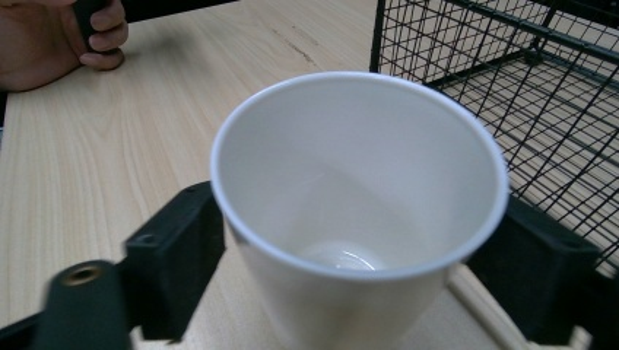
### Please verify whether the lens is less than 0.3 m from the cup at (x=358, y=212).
Yes

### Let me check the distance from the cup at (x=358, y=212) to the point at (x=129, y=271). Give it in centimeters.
9 cm

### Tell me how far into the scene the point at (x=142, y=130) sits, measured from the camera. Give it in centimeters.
25 cm

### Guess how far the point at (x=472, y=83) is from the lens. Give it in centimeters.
29 cm

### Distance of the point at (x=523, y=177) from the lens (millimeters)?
208 mm

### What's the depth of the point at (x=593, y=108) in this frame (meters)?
0.26 m

